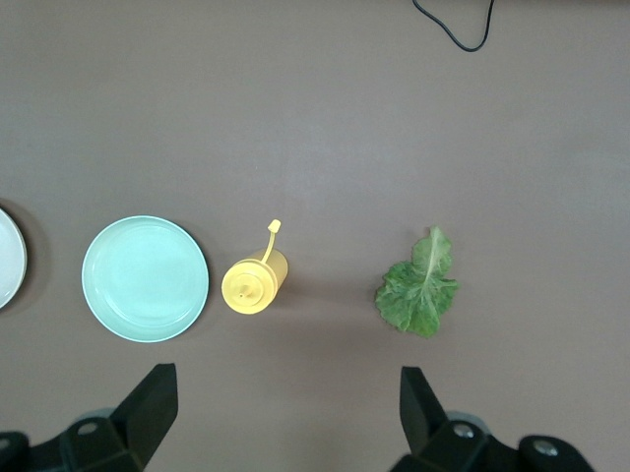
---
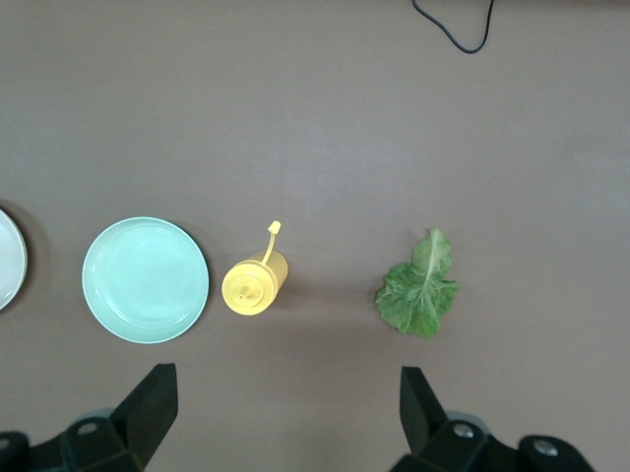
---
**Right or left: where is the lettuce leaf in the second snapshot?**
right

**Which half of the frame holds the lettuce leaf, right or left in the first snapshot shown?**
right

